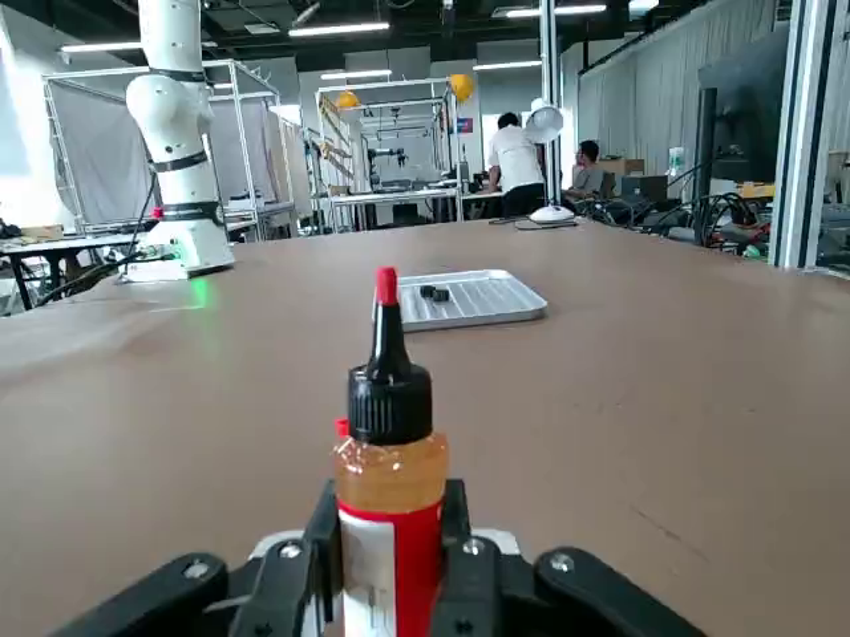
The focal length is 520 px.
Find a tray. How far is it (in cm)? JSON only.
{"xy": [488, 297], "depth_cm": 65.4}
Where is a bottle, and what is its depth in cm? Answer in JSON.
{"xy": [391, 461], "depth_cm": 12.1}
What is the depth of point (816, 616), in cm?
18.3
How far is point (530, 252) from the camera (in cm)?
102.1
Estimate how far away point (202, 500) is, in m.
0.28
